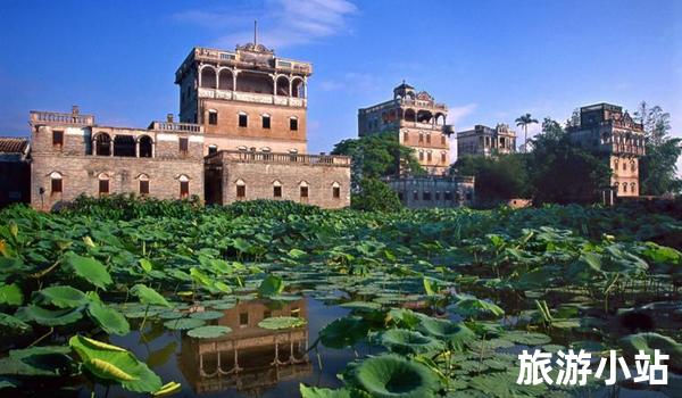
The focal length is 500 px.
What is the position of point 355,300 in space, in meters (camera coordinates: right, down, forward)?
(0.15, 1.05, 5.14)

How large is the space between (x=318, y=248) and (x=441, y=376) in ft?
25.1

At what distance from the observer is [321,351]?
11.1 ft

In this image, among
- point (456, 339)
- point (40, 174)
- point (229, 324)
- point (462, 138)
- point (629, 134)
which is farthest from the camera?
point (462, 138)

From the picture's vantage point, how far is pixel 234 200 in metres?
27.1

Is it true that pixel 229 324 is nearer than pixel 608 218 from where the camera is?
Yes

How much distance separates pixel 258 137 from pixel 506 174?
25035 mm

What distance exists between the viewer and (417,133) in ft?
155

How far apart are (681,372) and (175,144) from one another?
27131mm

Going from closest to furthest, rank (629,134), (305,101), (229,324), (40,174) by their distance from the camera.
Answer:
(229,324) → (40,174) → (305,101) → (629,134)

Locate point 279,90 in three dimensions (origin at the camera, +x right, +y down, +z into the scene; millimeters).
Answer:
(-4236, -7422, 34000)

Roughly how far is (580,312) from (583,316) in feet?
0.63

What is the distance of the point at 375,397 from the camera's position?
1.87 meters

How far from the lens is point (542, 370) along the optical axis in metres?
2.68

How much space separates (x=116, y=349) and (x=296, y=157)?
2738 cm

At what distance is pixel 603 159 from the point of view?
141 ft

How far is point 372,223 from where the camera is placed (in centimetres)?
1628

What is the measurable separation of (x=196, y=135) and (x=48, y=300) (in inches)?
1005

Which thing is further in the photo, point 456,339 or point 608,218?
point 608,218

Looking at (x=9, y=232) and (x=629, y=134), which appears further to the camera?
(x=629, y=134)

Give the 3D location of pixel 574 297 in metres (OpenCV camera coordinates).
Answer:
(2.46, 1.03, 5.23)

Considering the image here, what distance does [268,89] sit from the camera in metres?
33.2

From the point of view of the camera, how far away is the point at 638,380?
2654 millimetres
